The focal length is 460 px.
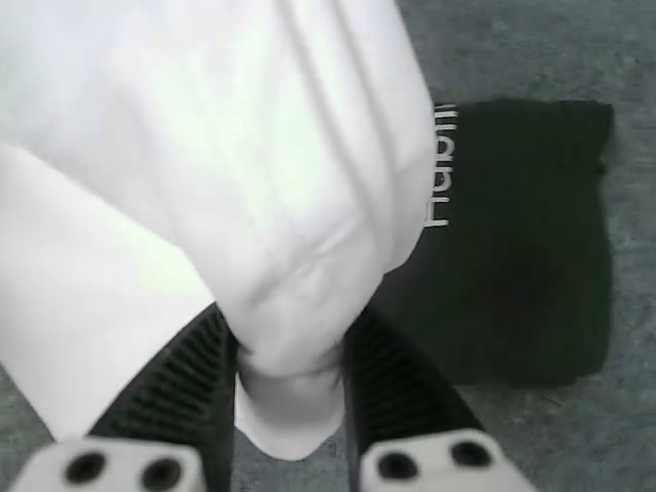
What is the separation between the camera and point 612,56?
252 millimetres

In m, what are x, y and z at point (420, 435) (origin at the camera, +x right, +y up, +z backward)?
(0.017, -0.035, -0.083)

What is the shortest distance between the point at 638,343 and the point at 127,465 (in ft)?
0.948

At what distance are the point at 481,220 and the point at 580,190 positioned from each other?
0.177ft

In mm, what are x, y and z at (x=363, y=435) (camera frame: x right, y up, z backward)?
(7, -35, -85)

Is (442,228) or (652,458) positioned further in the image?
(652,458)

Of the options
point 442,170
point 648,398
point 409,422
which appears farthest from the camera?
point 648,398

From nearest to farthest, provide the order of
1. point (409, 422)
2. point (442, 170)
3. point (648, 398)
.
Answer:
point (409, 422) < point (442, 170) < point (648, 398)

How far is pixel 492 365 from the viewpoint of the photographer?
250 millimetres

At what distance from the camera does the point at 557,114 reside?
23.3cm

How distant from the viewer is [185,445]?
8.1 centimetres

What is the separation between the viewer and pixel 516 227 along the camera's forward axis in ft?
0.789

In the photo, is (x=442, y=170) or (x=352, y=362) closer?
(x=352, y=362)

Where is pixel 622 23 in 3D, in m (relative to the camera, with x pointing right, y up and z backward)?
(0.162, 0.117, -0.250)

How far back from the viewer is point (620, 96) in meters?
0.254

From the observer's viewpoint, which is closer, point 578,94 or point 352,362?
point 352,362

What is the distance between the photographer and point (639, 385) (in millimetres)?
270

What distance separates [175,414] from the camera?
8.7 cm

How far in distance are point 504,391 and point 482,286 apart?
0.070 meters

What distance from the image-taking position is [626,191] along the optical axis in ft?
0.848

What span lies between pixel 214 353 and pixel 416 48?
0.208 meters

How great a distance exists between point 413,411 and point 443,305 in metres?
0.162

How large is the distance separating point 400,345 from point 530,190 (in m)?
0.165
